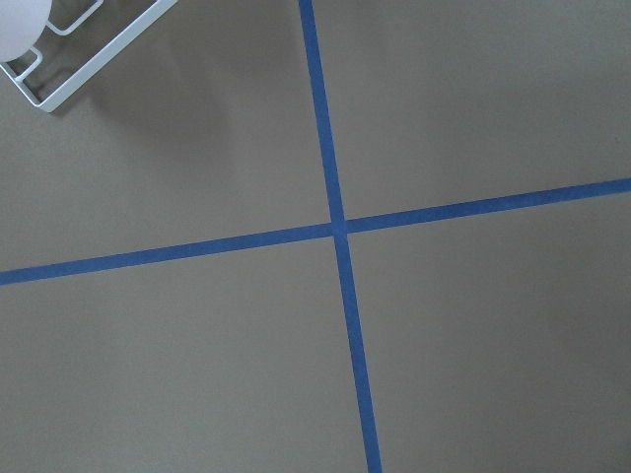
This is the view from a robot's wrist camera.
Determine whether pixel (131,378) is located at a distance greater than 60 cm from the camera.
No.
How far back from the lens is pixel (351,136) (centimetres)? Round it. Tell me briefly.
The camera is 34 cm from pixel (351,136).
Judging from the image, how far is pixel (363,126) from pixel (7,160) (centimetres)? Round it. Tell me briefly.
That's roughly 27 cm.
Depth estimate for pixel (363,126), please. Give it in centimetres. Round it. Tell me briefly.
Approximately 34 cm.
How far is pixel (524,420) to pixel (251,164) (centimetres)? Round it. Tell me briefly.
~27 cm
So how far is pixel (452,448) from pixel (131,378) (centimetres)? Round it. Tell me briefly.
About 24 cm, straight-line.
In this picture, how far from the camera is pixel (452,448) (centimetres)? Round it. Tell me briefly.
33 cm.
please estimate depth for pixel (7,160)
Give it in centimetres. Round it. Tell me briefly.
35 cm, roughly.
